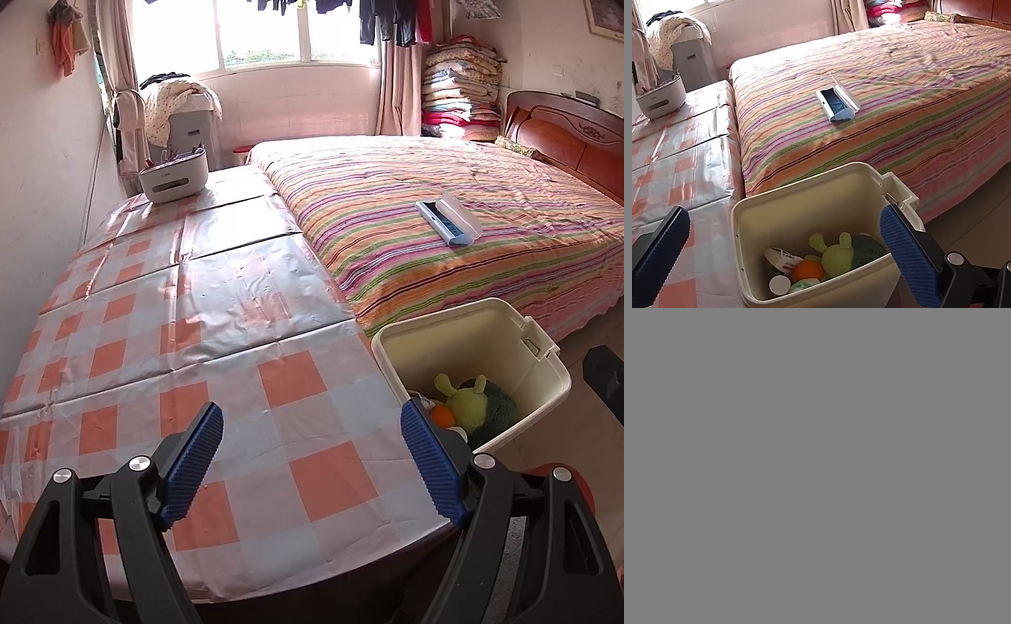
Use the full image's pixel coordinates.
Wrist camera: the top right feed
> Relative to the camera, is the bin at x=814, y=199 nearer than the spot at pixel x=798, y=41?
Yes
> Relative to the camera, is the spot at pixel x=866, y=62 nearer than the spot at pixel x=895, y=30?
Yes
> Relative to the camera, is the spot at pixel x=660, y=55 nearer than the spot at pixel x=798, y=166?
No
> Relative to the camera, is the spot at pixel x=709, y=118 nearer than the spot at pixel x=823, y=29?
Yes
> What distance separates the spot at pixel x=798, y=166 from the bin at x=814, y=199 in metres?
0.085 meters
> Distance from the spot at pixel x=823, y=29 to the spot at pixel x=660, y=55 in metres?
1.941 meters
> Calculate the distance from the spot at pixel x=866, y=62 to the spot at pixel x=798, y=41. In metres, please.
2.185 meters
